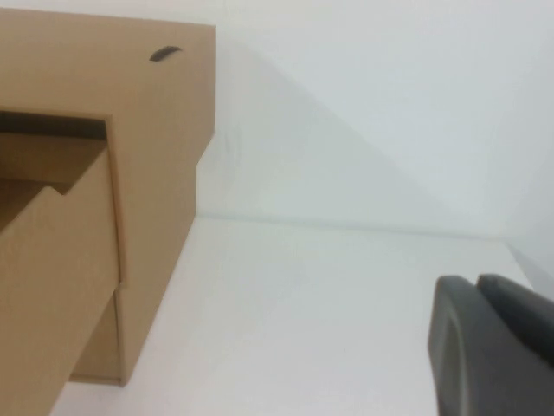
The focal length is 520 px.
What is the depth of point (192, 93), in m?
0.568
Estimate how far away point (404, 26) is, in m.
0.649
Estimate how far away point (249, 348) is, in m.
0.577
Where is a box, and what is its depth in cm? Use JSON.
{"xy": [106, 97], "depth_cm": 37.2}
